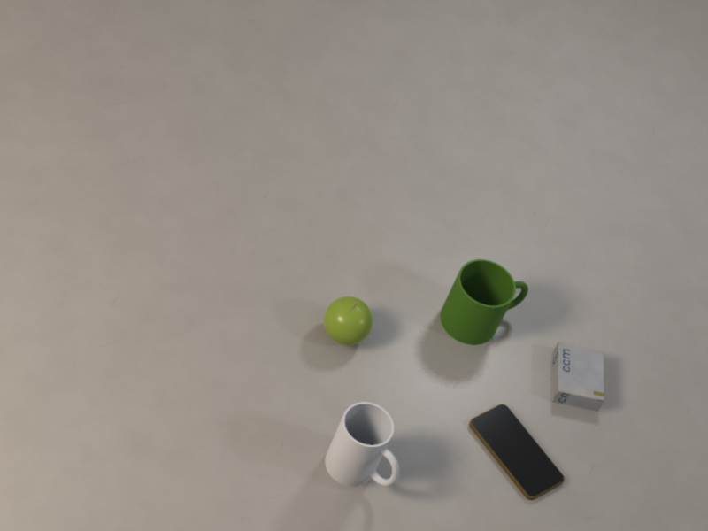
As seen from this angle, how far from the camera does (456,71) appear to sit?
2793mm

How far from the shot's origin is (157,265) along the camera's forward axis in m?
2.390

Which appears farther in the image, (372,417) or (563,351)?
(563,351)

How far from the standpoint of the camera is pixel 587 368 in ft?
7.965

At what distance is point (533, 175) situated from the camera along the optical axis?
268.5 centimetres

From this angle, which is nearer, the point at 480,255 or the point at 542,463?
the point at 542,463

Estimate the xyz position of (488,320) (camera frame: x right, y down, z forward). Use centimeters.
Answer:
(19.3, 7.9, 239.6)

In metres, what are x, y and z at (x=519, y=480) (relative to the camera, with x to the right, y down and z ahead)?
(0.228, 0.296, 2.302)

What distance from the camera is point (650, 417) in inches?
95.97

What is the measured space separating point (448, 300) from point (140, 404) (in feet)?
1.576

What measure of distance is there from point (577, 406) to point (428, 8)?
32.06 inches

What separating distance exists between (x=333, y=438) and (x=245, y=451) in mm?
118

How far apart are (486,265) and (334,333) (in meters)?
0.252

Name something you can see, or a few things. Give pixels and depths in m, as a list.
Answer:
- mug [365,457]: 2.183 m
- box [578,376]: 2.415 m

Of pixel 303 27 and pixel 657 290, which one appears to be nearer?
pixel 657 290

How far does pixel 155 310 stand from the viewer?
234.1cm

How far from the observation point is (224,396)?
228.0 centimetres

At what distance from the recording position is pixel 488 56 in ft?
9.303
